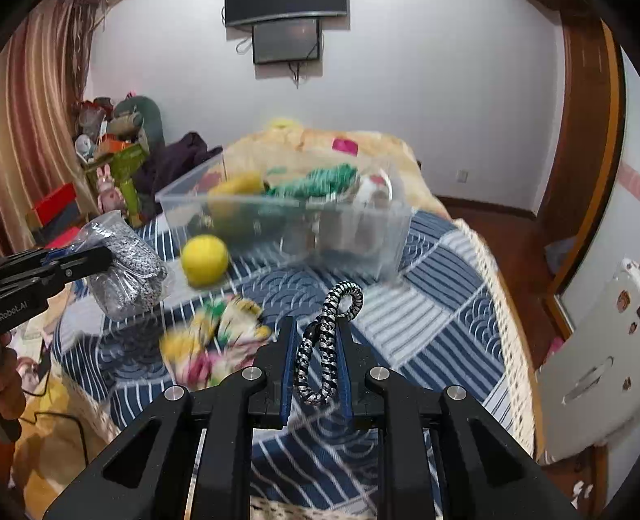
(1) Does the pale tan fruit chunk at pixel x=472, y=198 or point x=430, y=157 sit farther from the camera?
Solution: not in this picture
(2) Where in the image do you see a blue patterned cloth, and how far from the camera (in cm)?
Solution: x=441, y=304, 20.6 cm
